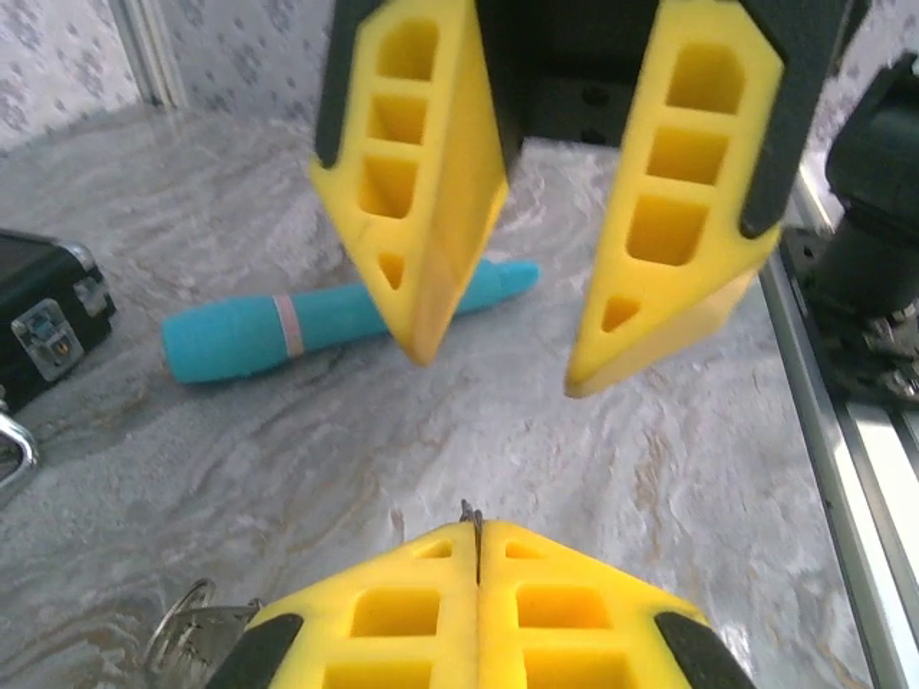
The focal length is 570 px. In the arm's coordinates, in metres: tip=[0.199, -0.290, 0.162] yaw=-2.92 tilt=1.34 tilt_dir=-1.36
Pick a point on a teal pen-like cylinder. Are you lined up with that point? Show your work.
Teal pen-like cylinder: pixel (240, 336)
Going straight down, the gripper lands: below the image
Gap right in the image ≈ -0.125 m
Gap up in the image ≈ 0.189 m
Image right, in the arm's axes = (cos(yaw), sin(yaw)) = (cos(-2.92), sin(-2.92)) = (-0.976, -0.220)
Image up, in the arm's axes = (-sin(yaw), cos(yaw)) = (0.220, -0.976)
Move = gap right × image right + gap up × image up = -0.125 × (-0.976, -0.220) + 0.189 × (0.220, -0.976) = (0.164, -0.157) m
Target = tip + move = (0.199, -0.290) + (0.164, -0.157) = (0.363, -0.447) m
Length of the move = √(0.164² + (-0.157)²) = 0.227 m
Lined up (within 0.02 m)? 0.227 ≥ 0.02, so no
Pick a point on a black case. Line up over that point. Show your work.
Black case: pixel (55, 302)
Going straight down, the gripper lands: below the image
Gap right in the image ≈ -0.226 m
Gap up in the image ≈ 0.199 m
Image right, in the arm's axes = (cos(yaw), sin(yaw)) = (cos(-2.92), sin(-2.92)) = (-0.976, -0.220)
Image up, in the arm's axes = (-sin(yaw), cos(yaw)) = (0.220, -0.976)
Move = gap right × image right + gap up × image up = -0.226 × (-0.976, -0.220) + 0.199 × (0.220, -0.976) = (0.264, -0.145) m
Target = tip + move = (0.199, -0.290) + (0.264, -0.145) = (0.463, -0.435) m
Length of the move = √(0.264² + (-0.145)²) = 0.301 m
Lined up already (within 0.02 m)? 0.301 ≥ 0.02, so no
